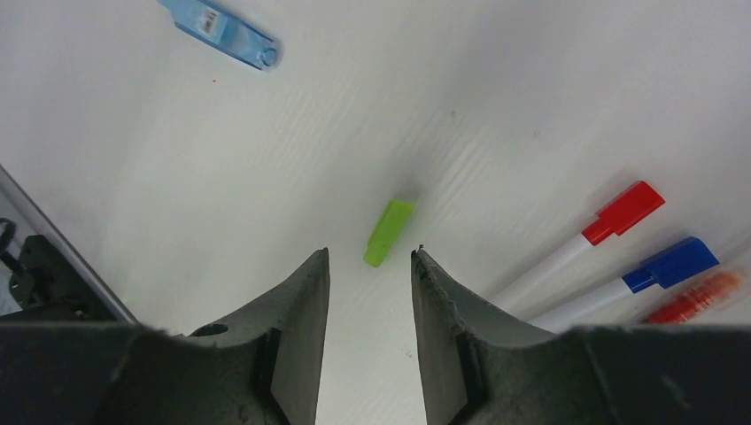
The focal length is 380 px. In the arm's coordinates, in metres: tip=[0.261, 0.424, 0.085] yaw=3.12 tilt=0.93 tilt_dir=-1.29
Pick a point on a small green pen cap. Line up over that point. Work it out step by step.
Small green pen cap: at (389, 232)
Spot straight below the gripper: (418, 241)
Error right in the picture ~ -0.014 m
Error up in the picture ~ 0.006 m
Picture right, in the arm's axes = (cos(yaw), sin(yaw)) = (cos(3.12), sin(3.12)) = (-1.000, 0.022)
Picture up, in the arm's axes = (-sin(yaw), cos(yaw)) = (-0.022, -1.000)
Move = error right * picture right + error up * picture up = -0.014 * (-1.000, 0.022) + 0.006 * (-0.022, -1.000) = (0.014, -0.006) m
Target = tip + move = (0.261, 0.424) + (0.014, -0.006) = (0.275, 0.418) m
Length of the move = sqrt(0.014**2 + (-0.006)**2) = 0.015 m
Lined up before the move (within 0.02 m)? 0.015 < 0.02, so yes
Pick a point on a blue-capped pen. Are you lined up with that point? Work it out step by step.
Blue-capped pen: at (637, 274)
Spot straight below the gripper: (418, 241)
Error right in the picture ~ 0.103 m
Error up in the picture ~ -0.011 m
Picture right, in the arm's axes = (cos(yaw), sin(yaw)) = (cos(3.12), sin(3.12)) = (-1.000, 0.022)
Picture up, in the arm's axes = (-sin(yaw), cos(yaw)) = (-0.022, -1.000)
Move = error right * picture right + error up * picture up = 0.103 * (-1.000, 0.022) + (-0.011) * (-0.022, -1.000) = (-0.103, 0.013) m
Target = tip + move = (0.261, 0.424) + (-0.103, 0.013) = (0.158, 0.437) m
Length of the move = sqrt((-0.103)**2 + 0.013**2) = 0.104 m
Lined up (within 0.02 m)? 0.104 >= 0.02, so no
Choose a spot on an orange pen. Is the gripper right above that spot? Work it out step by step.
Orange pen: at (695, 297)
Spot straight below the gripper: (418, 241)
Error right in the picture ~ 0.124 m
Error up in the picture ~ -0.019 m
Picture right, in the arm's axes = (cos(yaw), sin(yaw)) = (cos(3.12), sin(3.12)) = (-1.000, 0.022)
Picture up, in the arm's axes = (-sin(yaw), cos(yaw)) = (-0.022, -1.000)
Move = error right * picture right + error up * picture up = 0.124 * (-1.000, 0.022) + (-0.019) * (-0.022, -1.000) = (-0.124, 0.022) m
Target = tip + move = (0.261, 0.424) + (-0.124, 0.022) = (0.137, 0.446) m
Length of the move = sqrt((-0.124)**2 + 0.022**2) = 0.126 m
Lined up (within 0.02 m)? 0.126 >= 0.02, so no
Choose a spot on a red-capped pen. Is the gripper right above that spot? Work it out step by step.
Red-capped pen: at (584, 240)
Spot straight below the gripper: (418, 241)
Error right in the picture ~ 0.082 m
Error up in the picture ~ 0.004 m
Picture right, in the arm's axes = (cos(yaw), sin(yaw)) = (cos(3.12), sin(3.12)) = (-1.000, 0.022)
Picture up, in the arm's axes = (-sin(yaw), cos(yaw)) = (-0.022, -1.000)
Move = error right * picture right + error up * picture up = 0.082 * (-1.000, 0.022) + 0.004 * (-0.022, -1.000) = (-0.082, -0.002) m
Target = tip + move = (0.261, 0.424) + (-0.082, -0.002) = (0.179, 0.422) m
Length of the move = sqrt((-0.082)**2 + (-0.002)**2) = 0.082 m
Lined up (within 0.02 m)? 0.082 >= 0.02, so no
